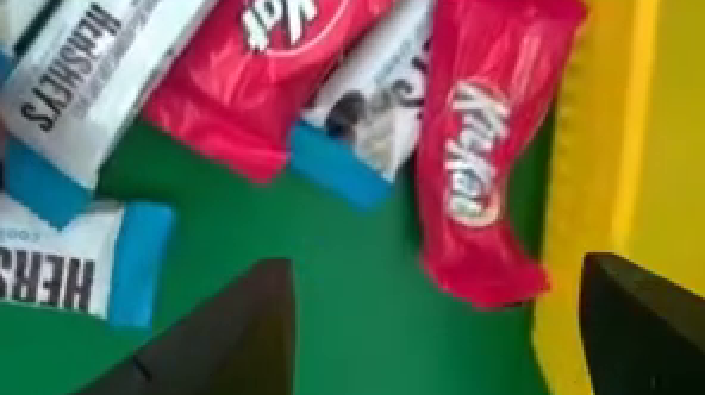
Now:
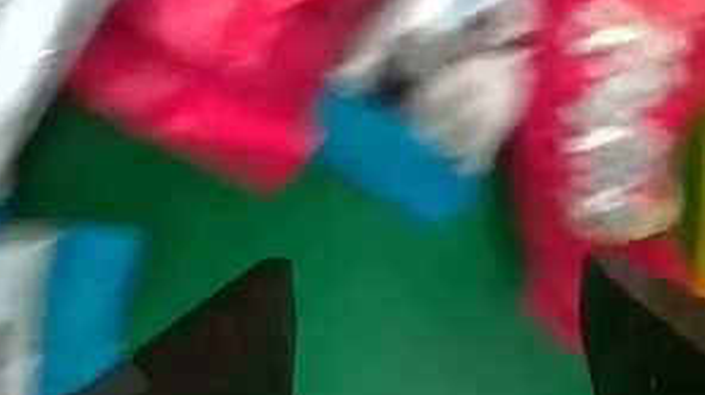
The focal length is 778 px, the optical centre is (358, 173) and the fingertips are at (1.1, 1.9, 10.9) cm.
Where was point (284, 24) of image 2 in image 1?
[276, 89]
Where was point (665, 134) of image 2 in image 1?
[502, 163]
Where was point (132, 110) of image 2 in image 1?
[181, 132]
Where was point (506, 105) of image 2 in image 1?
[408, 139]
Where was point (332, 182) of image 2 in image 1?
[299, 180]
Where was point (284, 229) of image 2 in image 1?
[267, 208]
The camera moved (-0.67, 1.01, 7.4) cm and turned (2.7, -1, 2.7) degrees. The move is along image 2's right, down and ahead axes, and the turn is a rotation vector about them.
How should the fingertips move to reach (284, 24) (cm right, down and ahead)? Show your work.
In image 1: (276, 89)
Lens distortion: small
Corrected for the turn = (276, 89) rotated by (-2.7, 1, -2.7) degrees = (287, 130)
Parallax in y = 130 − 24 = 106 px
Pixels from centre = 130 − 173 = -43 px
Depth = (focal length × move down − pixels from centre × move ahead) / parallax = (778 × 1.01 − (-43) × 7.4) / 106 = (785.78 − (-318.2)) / 106 = 1103.98 / 106 = 10.4 cm
Right of the camera = (x − centre x) × depth / focal length = (284 − 358) × 10.4 / 778 = -1.0 cm
Down from the camera = (y − centre y) × depth / focal length = (24 − 173) × 10.4 / 778 = -2.0 cm
Offset = (right, down, depth) − fingertips = (-1.0, -2.0, 10.4) − (1.1, 1.9, 10.9) = (-2.1, -3.9, -0.5) cm
Between the fingers? no
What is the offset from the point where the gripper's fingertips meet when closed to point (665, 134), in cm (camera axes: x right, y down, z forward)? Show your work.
In image 1: (502, 163)
Lens distortion: small
Corrected for the turn = (502, 163) rotated by (-2.7, 1, -2.7) degrees = (516, 193)
Parallax in x = 516 − 665 = -149 px
Pixels from centre = 516 − 358 = 158 px
Depth = (focal length × move right − pixels from centre × move ahead) / parallax = (778 × (-0.67) − 158 × 7.4) / (-149) = (-521.26 − 1169.2) / (-149) = -1690.46 / (-149) = 11.3 cm
Right of the camera = (x − centre x) × depth / focal length = (665 − 358) × 11.3 / 778 = 4.5 cm
Down from the camera = (y − centre y) × depth / focal length = (134 − 173) × 11.3 / 778 = -0.6 cm
Offset = (right, down, depth) − fingertips = (4.5, -0.6, 11.3) − (1.1, 1.9, 10.9) = (3.4, -2.5, 0.4) cm
Between the fingers? no
